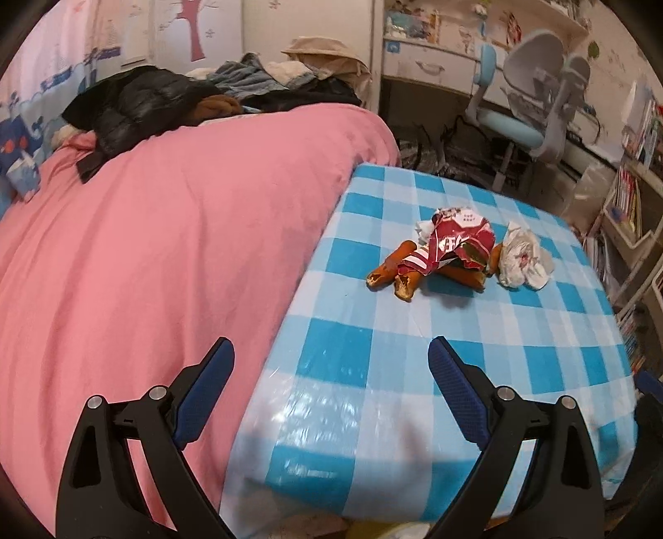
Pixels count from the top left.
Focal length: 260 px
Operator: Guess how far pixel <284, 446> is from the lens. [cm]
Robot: Around 14 cm
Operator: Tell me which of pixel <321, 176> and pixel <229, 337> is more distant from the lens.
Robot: Pixel <321, 176>
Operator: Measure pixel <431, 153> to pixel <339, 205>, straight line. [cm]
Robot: Around 128 cm
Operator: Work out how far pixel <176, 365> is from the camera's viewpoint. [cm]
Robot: Around 16 cm
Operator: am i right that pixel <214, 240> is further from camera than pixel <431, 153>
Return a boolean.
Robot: False
